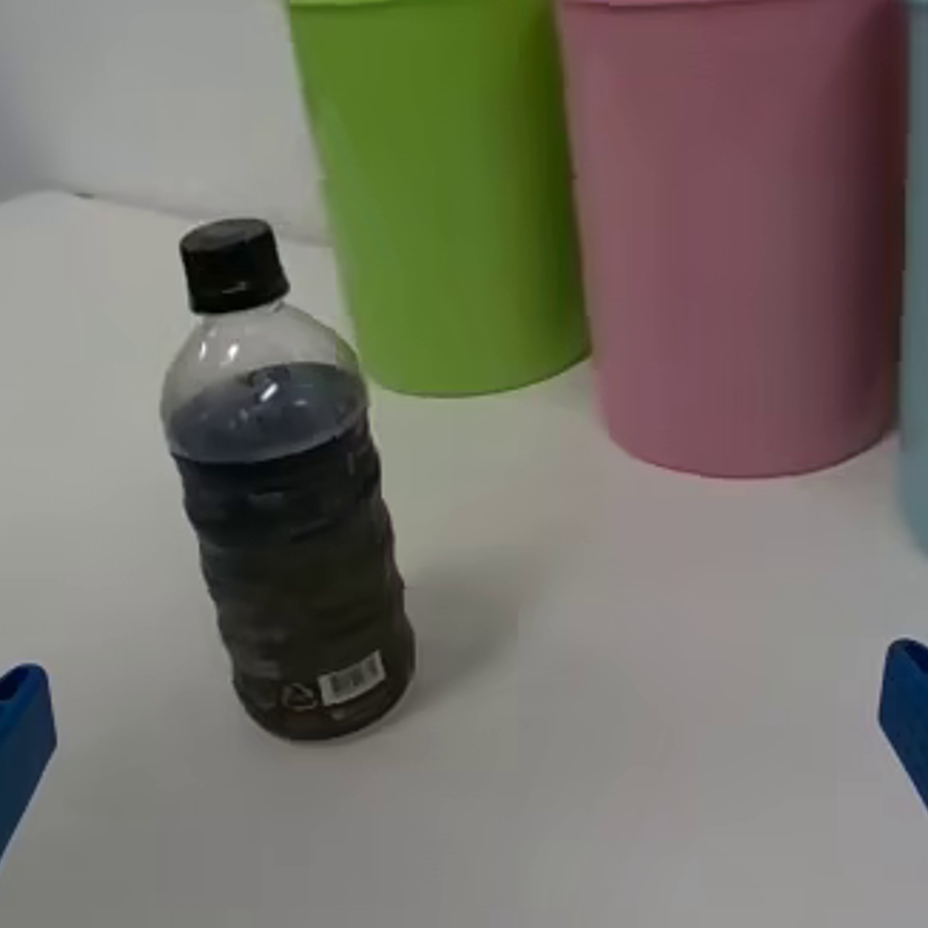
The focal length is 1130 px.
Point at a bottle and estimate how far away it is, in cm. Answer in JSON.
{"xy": [294, 491], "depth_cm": 35.8}
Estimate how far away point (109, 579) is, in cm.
51.5
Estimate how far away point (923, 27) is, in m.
0.379
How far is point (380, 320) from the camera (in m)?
0.636
